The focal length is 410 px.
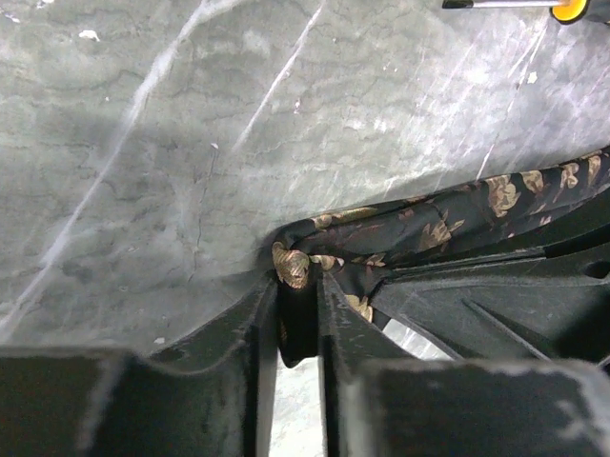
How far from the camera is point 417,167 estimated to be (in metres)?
0.179

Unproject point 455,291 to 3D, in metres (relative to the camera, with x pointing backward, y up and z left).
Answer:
(-0.158, -0.025, -0.059)

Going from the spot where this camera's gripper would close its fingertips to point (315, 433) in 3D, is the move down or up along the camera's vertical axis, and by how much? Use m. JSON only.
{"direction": "down", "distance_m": 0.097}

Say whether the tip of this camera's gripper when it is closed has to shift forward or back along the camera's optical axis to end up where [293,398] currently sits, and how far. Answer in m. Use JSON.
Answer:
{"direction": "forward", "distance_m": 0.051}

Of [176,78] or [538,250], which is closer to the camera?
[176,78]

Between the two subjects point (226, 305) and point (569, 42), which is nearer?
point (226, 305)

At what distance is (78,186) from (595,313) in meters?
0.176

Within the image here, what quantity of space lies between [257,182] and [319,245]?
1.34 inches

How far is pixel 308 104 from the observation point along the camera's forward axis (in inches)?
5.22

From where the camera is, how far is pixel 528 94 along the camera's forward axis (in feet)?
0.680

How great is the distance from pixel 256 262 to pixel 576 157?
0.250 m

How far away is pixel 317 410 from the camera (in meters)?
0.220

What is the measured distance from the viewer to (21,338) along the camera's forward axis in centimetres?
11.2

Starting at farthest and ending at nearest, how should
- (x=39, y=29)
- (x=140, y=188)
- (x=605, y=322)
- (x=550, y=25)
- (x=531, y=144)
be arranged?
1. (x=531, y=144)
2. (x=550, y=25)
3. (x=605, y=322)
4. (x=140, y=188)
5. (x=39, y=29)

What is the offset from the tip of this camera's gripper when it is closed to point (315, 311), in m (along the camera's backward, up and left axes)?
(0.013, -0.009, -0.005)

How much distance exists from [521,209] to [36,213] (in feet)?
0.743

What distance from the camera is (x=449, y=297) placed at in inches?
6.30

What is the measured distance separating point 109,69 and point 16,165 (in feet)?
0.099

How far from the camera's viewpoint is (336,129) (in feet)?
0.472

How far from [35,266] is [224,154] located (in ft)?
0.188

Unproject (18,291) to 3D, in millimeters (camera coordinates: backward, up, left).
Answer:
(-106, -16, 73)

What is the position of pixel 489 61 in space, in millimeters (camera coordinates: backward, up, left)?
(-177, 73, -81)

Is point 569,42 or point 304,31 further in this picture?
point 569,42

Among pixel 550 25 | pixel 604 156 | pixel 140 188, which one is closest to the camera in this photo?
pixel 140 188

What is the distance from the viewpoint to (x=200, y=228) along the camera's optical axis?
129 millimetres

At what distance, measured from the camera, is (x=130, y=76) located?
3.92 inches

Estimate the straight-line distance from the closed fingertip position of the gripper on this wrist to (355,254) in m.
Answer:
0.027
